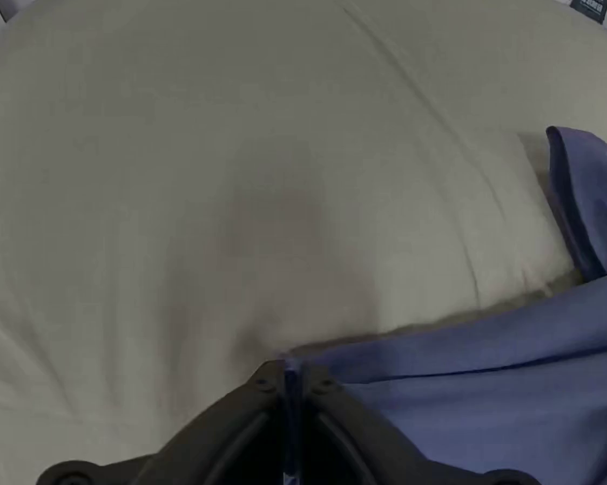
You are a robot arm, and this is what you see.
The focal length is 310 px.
ok so the spot at pixel [491, 321] and the spot at pixel [492, 29], which one is further away from the camera in this shot -> spot at pixel [492, 29]
Can you measure the spot at pixel [491, 321] to the spot at pixel [260, 92] (inches)? Leave out the unit. -> 7.8
The spot at pixel [349, 42] is less than 20 inches from camera, true? -> yes
How much more remote from the camera is the spot at pixel [199, 14] than the spot at pixel [171, 460] (inches)? Leave out the unit. -> 8.1
From the camera's point of view, is the spot at pixel [507, 156] more than 5 inches away? -> yes
What is the depth value of the spot at pixel [260, 92] (inches)? Leave out the unit. -> 7.6
Find the real distance, not the image one, between the spot at pixel [507, 156] and the spot at pixel [171, 460]. (Unit: inches) Leave out the unit. -> 9.2
How far is it from the spot at pixel [492, 29] over to the spot at pixel [349, 42] (inches)? Leave out the unit. -> 8.8
